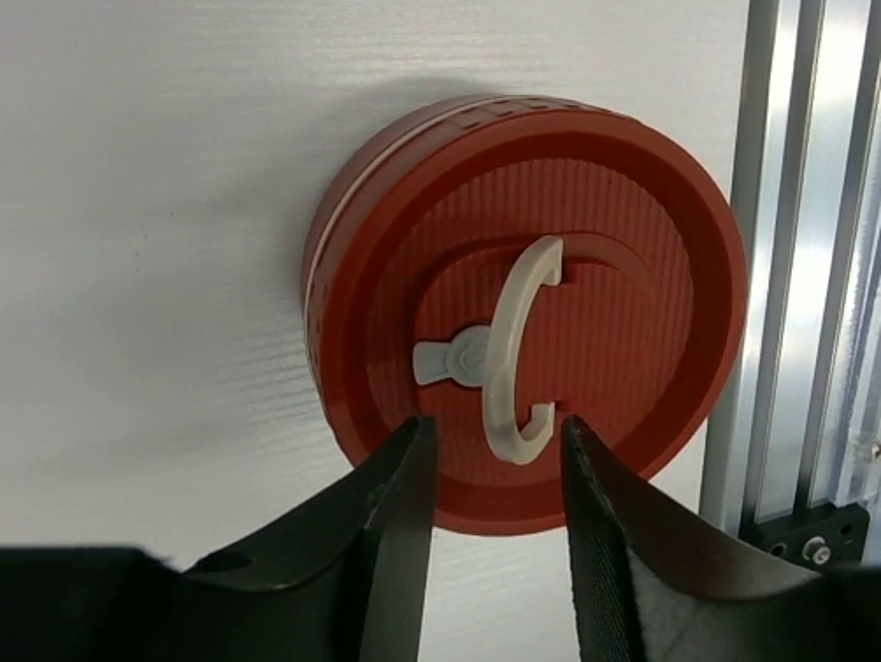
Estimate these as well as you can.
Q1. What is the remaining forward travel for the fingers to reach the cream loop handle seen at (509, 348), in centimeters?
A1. 1.4 cm

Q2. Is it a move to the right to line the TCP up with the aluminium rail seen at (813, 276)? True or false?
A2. True

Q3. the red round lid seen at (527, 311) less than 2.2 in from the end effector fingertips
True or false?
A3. True

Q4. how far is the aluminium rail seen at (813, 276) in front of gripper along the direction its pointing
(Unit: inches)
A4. 4.7 in

